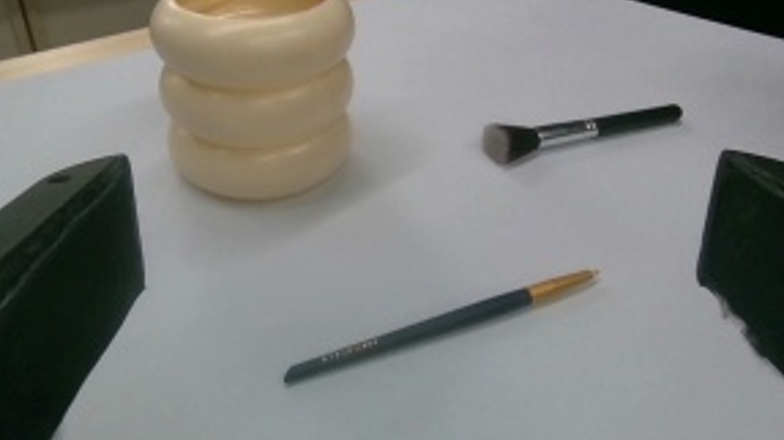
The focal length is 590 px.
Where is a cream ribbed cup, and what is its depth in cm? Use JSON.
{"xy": [252, 83], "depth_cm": 27.5}
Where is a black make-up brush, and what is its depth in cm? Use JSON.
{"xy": [577, 129], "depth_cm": 36.8}
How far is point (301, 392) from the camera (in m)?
0.22
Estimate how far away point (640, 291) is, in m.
0.27
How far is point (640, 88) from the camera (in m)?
0.45
